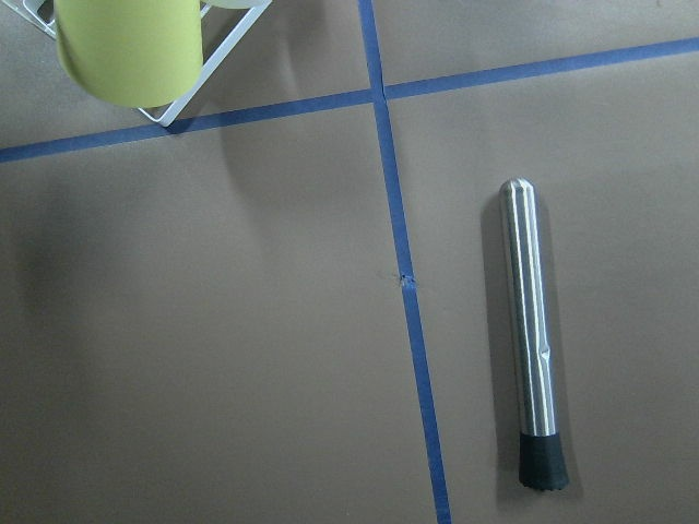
Give the depth of pixel (x=458, y=106) relative to the camera. Answer: 360mm.
What's the depth of pixel (x=327, y=444) in this frame? Answer: 363mm.
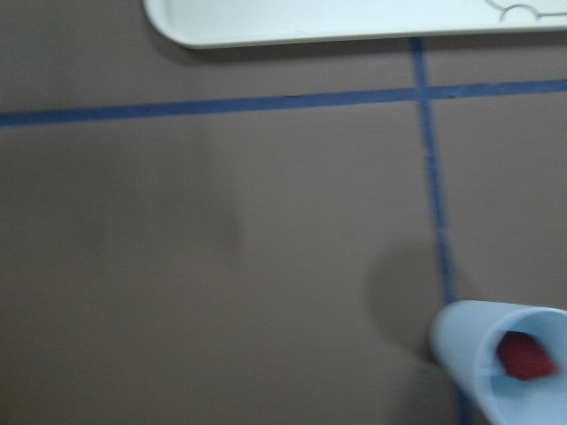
Give the depth of pixel (x=313, y=332) relative to the camera. Answer: 327mm.
What's the depth of pixel (x=179, y=16) in this frame? Answer: 331mm.
